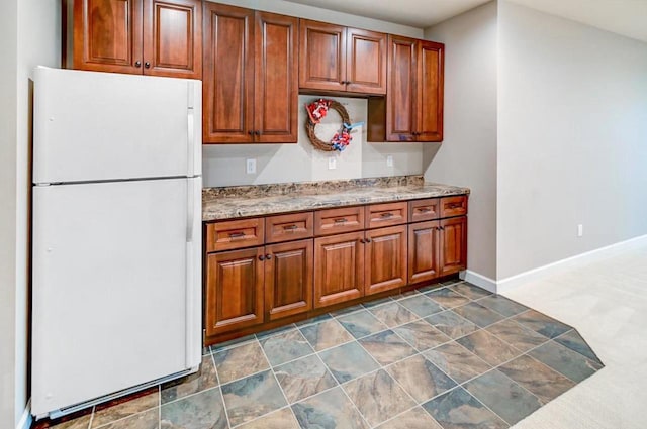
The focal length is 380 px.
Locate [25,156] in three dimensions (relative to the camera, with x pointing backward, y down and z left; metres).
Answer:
(-1.71, -0.26, 1.34)

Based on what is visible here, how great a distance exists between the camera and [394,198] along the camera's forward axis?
10.3 ft

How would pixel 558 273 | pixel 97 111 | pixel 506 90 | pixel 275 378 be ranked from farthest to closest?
pixel 558 273 → pixel 506 90 → pixel 275 378 → pixel 97 111

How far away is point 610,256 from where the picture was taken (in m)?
4.41

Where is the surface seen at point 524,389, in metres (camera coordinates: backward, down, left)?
(-2.07, 0.95, -1.09)

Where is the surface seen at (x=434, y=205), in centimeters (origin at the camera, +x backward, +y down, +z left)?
(-340, -8, -99)

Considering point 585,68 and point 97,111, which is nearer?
point 97,111

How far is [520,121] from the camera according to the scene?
3.38m

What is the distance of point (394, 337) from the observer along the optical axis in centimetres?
263

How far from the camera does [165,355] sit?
2053mm

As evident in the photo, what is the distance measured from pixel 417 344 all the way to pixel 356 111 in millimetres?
2147

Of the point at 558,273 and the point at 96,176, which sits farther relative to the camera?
the point at 558,273

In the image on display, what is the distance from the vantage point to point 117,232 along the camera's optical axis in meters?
1.88

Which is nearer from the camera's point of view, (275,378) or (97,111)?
(97,111)

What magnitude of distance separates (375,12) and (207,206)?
90.0 inches

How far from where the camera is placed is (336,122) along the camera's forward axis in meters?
3.49

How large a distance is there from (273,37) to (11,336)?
2.35 m

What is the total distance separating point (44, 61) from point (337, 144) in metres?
2.15

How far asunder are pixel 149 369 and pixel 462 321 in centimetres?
215

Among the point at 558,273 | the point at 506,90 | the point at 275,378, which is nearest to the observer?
the point at 275,378

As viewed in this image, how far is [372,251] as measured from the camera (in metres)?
3.09

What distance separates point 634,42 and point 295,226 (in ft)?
15.1

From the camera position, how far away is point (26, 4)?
1747 mm
